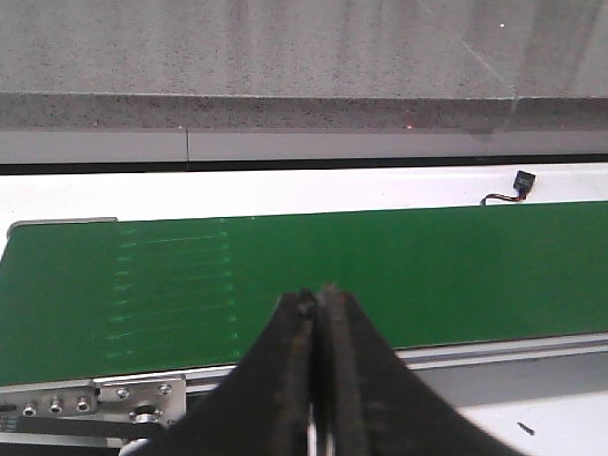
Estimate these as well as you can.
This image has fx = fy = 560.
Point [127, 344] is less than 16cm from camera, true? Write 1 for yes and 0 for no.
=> 0
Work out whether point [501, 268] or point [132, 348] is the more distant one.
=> Point [501, 268]
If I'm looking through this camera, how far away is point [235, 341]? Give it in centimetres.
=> 37.2cm
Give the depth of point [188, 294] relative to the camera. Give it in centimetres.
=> 40.1cm
